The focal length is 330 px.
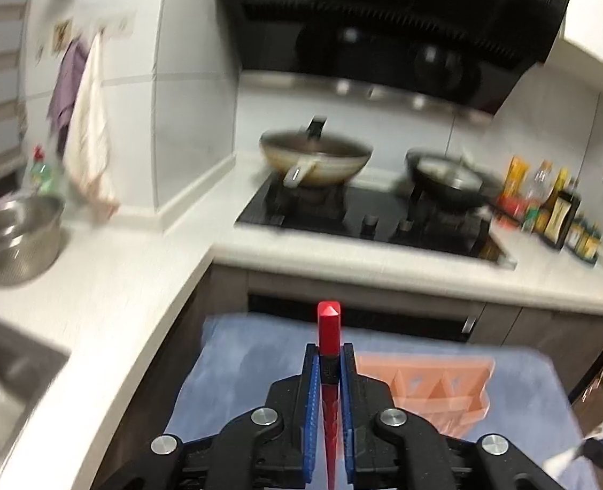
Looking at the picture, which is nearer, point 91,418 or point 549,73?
point 91,418

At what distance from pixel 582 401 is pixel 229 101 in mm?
1920

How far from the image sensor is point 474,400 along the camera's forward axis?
0.351 m

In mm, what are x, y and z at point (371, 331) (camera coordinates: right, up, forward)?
(174, -217, 795)

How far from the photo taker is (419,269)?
706mm

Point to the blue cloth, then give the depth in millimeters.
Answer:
(232, 391), 451 millimeters

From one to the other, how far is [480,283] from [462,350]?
0.663 ft

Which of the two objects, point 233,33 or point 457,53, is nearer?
point 457,53

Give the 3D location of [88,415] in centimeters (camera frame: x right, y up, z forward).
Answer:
(-27.7, -20.7, 31.1)

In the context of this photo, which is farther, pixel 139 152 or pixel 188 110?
pixel 188 110

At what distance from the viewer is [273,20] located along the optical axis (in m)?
0.807

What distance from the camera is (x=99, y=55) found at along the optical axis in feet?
1.719

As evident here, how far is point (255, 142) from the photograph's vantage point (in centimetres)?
118.5

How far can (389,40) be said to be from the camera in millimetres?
816

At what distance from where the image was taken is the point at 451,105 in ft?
3.166

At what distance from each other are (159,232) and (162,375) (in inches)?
13.02

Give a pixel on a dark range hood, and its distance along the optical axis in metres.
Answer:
(382, 16), 0.727 metres

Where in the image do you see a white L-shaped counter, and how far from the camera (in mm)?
(125, 284), 551 mm

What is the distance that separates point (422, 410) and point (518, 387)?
339 millimetres

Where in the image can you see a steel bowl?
(16,241)

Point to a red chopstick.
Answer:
[329, 332]

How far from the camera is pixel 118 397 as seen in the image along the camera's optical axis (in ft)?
1.167
